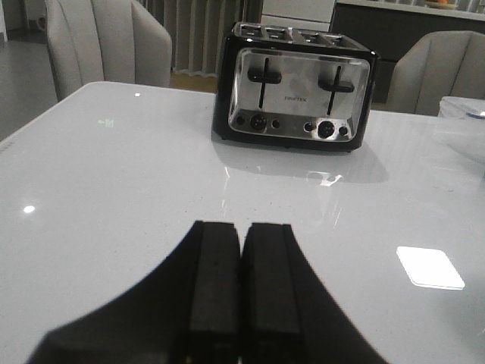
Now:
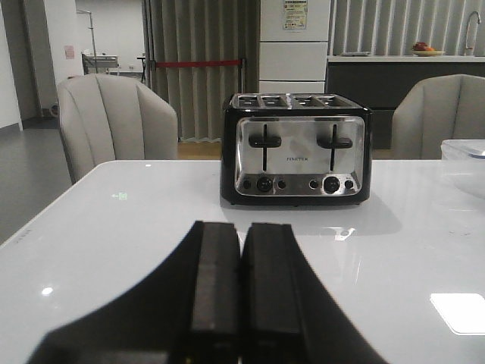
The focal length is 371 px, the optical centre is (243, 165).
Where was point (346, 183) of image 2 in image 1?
[341, 129]
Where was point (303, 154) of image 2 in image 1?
[302, 94]
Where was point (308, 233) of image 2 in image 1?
[295, 176]
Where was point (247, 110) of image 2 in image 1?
[249, 39]
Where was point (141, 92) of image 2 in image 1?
[135, 10]
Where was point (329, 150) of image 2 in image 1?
[329, 93]
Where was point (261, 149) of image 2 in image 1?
[259, 84]
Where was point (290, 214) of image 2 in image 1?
[280, 156]
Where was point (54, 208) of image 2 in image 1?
[38, 123]
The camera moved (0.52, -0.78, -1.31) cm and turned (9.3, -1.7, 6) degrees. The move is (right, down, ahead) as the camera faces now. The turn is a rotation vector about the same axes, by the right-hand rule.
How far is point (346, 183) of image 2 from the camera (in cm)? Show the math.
Match in image 1: (341, 129)
Lens distortion: small
Corrected for the turn = (341, 129) rotated by (-9.3, 1.7, -6) degrees = (351, 179)
Parallax in x = 351 - 346 = 5 px, too small to triangulate
Estimated depth ≈ 63.3 cm
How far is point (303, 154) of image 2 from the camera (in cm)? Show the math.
Match in image 1: (302, 94)
Lens distortion: small
Corrected for the turn = (302, 94) rotated by (-9.3, 1.7, -6) degrees = (308, 149)
Parallax in x = 308 - 303 = 5 px, too small to triangulate
Estimated depth ≈ 62.5 cm
